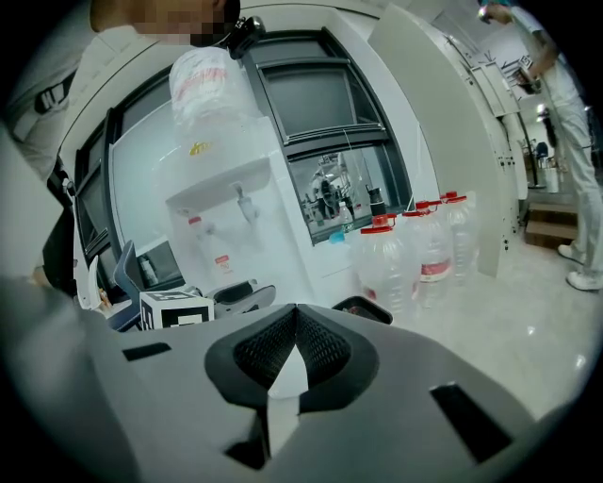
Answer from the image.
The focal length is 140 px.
Give me the range from the camera to point (x=310, y=197).
[a] 78.3 inches
[b] 47.7 inches
Answer: [b] 47.7 inches
depth of the dispenser at (x=221, y=227)
[a] 39.8 inches
[b] 21.3 inches
[c] 74.3 inches
[d] 11.4 inches
Answer: [d] 11.4 inches
What's the distance between point (x=364, y=179) and point (x=372, y=314)?
[a] 90.6 inches
[b] 49.9 inches
Answer: [b] 49.9 inches
From this vantage point, how far off is point (x=358, y=141)?
[a] 19.7 inches
[b] 35.3 inches
[c] 11.0 inches
Answer: [b] 35.3 inches
I wonder if point (x=281, y=224) is further away from the camera than point (x=321, y=165).
[a] No
[b] Yes
Answer: [a] No
